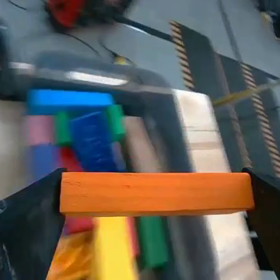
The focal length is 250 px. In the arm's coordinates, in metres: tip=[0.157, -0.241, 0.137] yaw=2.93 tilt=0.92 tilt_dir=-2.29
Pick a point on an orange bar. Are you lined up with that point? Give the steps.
Orange bar: at (155, 194)
Going straight down, the gripper lands at: (161, 181)
Error right in the picture ≈ -0.012 m
Error up in the picture ≈ -0.009 m
Picture right, in the arm's axes = (cos(yaw), sin(yaw)) = (cos(2.93), sin(2.93)) = (-0.978, 0.210)
Picture up, in the arm's axes = (-sin(yaw), cos(yaw)) = (-0.210, -0.978)
Move = error right · picture right + error up · picture up = -0.012 · (-0.978, 0.210) + (-0.009) · (-0.210, -0.978) = (0.014, 0.006) m
Goal = tip + move = (0.157, -0.241) + (0.014, 0.006) = (0.171, -0.235) m
Length of the move = √(0.014² + 0.006²) = 0.015 m
Lined up (within 0.02 m)? 0.015 < 0.02, so yes
